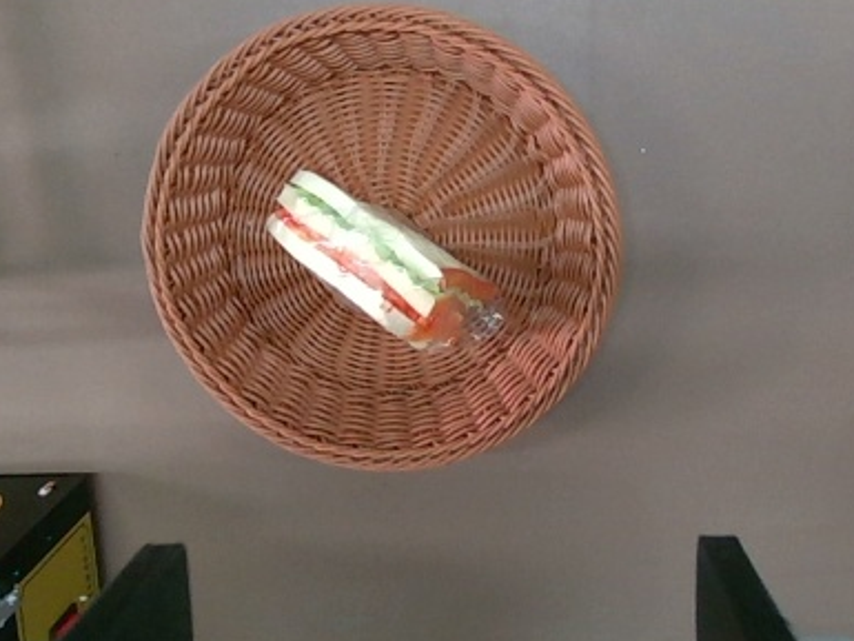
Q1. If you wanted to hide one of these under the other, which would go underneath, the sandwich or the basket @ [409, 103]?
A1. The sandwich

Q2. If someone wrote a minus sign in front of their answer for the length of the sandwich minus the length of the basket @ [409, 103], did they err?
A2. No

